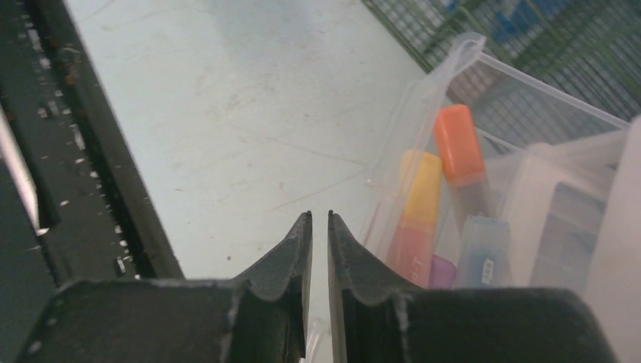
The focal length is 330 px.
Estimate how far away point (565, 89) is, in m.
0.393
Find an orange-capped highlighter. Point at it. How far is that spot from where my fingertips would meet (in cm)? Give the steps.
Where the fingertips would meet: at (319, 218), depth: about 14.9 cm
Orange-capped highlighter: at (455, 131), depth: about 18.5 cm
Ahead = object depth - fingertip depth = 18.5 - 14.9 = 3.6 cm
Right of the fingertips: about 7.7 cm
Down from the fingertips: about -4.5 cm
Distance = sqrt(ahead^2 + right^2 + down^2) = sqrt(3.6^2 + 7.7^2 + (-4.5)^2) = 9.6 cm
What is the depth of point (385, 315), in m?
0.038
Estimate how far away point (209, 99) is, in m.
0.317
